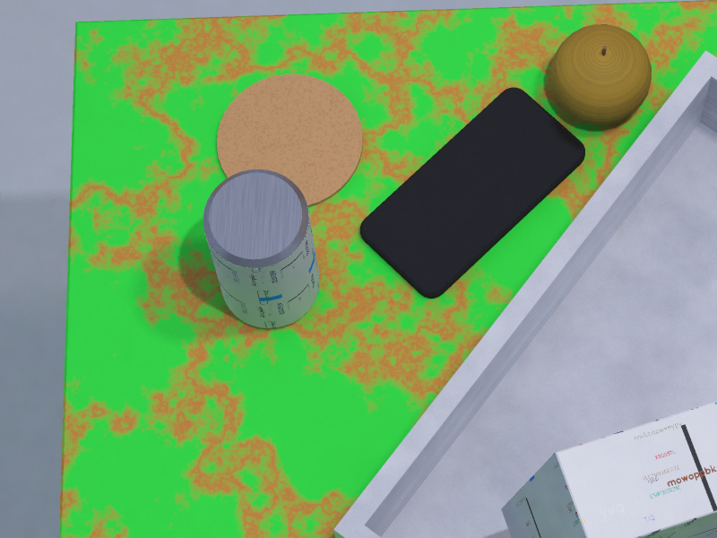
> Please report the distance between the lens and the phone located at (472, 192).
1.50 m
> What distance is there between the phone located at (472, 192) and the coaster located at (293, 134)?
0.13 m
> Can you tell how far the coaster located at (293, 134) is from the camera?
1.53 m
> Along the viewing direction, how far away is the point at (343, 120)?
1.53 m
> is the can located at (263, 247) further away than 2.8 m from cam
no
